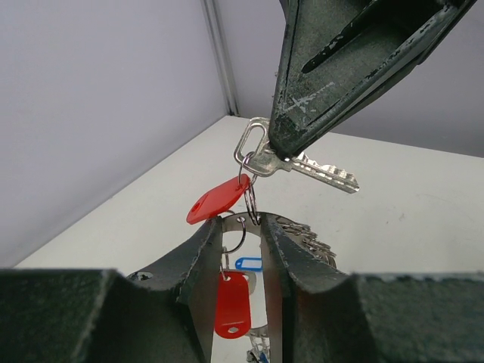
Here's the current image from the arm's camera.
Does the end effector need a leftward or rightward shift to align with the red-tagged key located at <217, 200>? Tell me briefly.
Easy: left.
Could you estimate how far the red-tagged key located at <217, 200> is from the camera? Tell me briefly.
Roughly 5.9 inches from the viewpoint.
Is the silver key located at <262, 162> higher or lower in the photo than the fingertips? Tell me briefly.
In the photo, the silver key located at <262, 162> appears higher than the fingertips.
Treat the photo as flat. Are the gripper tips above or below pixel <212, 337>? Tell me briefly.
The gripper tips appear above pixel <212, 337> in the photo.
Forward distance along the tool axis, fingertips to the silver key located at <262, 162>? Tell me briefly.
Approx. 0.4 inches.
